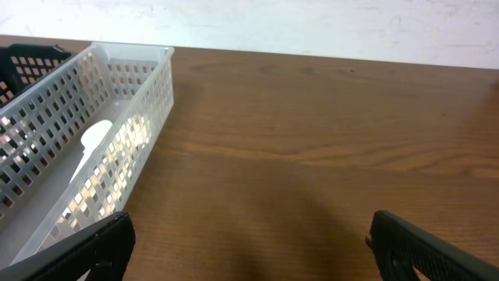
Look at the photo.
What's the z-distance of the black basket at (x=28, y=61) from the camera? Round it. 0.35 m
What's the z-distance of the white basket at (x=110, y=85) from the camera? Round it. 0.40 m
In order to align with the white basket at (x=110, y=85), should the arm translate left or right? left
